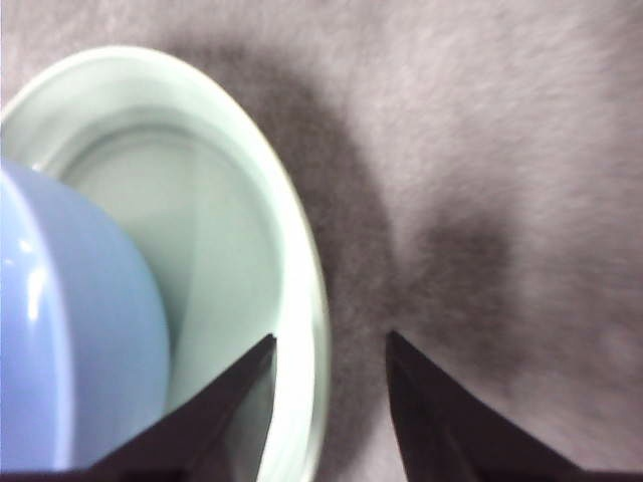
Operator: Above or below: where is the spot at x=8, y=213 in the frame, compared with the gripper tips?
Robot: above
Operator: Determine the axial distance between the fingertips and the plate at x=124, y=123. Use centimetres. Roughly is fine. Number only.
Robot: 7
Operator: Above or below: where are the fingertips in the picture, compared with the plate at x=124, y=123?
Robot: below
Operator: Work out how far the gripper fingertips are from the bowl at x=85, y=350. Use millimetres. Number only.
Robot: 63
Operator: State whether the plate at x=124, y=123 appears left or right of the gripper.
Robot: left
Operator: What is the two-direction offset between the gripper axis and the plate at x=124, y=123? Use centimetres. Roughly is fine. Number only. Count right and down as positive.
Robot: (-8, -5)
